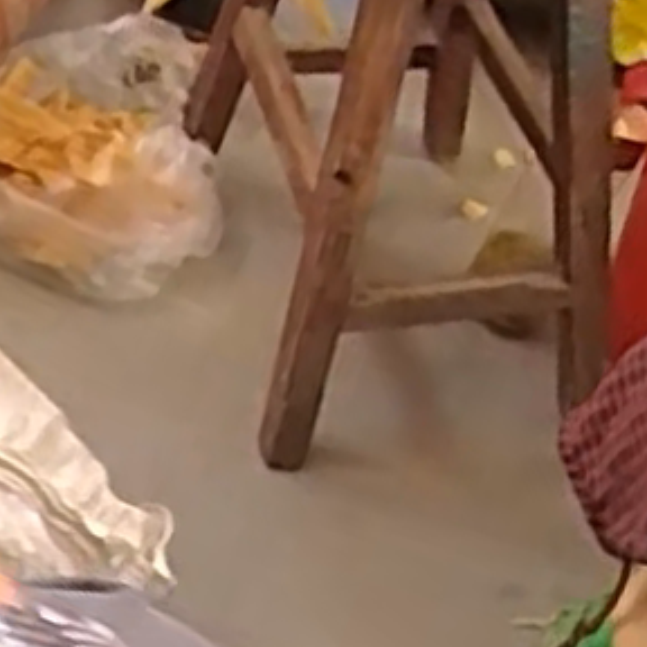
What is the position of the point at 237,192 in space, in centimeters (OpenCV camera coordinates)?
(-7.5, -11.3, 130.5)

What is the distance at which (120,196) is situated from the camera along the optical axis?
1.219 metres

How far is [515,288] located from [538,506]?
162 mm

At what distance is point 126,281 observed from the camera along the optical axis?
47.30 inches

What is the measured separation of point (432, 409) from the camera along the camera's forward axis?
1.174 metres

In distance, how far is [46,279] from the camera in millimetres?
1204

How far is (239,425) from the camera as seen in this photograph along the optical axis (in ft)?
3.817

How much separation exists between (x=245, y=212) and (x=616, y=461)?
0.565 metres

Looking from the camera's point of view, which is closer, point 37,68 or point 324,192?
point 324,192

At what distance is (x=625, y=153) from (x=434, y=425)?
0.804ft

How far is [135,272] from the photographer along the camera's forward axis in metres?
1.200

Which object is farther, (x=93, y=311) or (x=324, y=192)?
(x=93, y=311)

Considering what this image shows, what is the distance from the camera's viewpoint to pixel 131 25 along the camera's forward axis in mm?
1358

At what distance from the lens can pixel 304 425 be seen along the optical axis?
1.044 m

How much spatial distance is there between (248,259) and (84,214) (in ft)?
0.520

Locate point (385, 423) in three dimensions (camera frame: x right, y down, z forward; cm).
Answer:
(4.6, 7.5, 115.7)

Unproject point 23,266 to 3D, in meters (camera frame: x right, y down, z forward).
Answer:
(-0.242, -0.046, 1.213)

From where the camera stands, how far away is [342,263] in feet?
3.306

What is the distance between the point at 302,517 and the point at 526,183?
0.436m

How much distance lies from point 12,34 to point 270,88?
0.958ft
